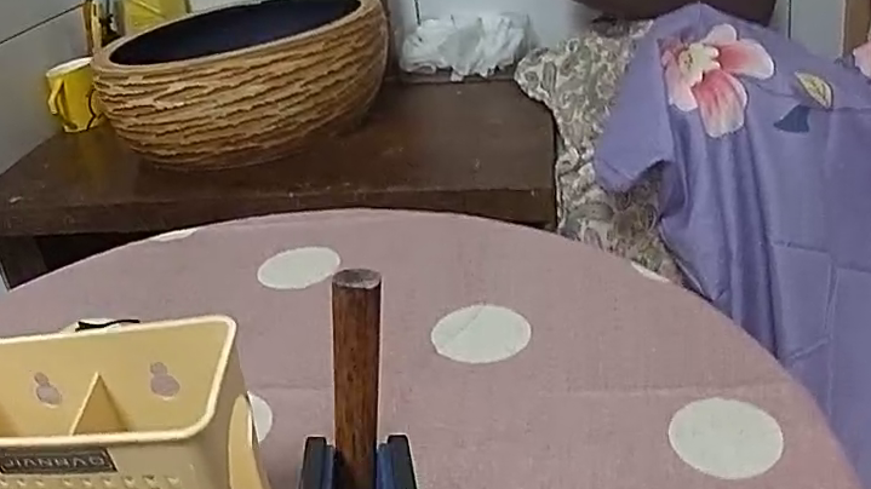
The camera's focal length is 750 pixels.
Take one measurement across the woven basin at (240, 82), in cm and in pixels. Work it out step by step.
True size ≈ 34.4 cm
Edge pixels: (102, 106), (386, 61)
Apparent size = √((386 - 102)² + (106 - 61)²) = 288 px
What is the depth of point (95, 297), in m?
0.653
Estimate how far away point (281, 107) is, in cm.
80.9
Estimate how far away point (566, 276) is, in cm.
56.5
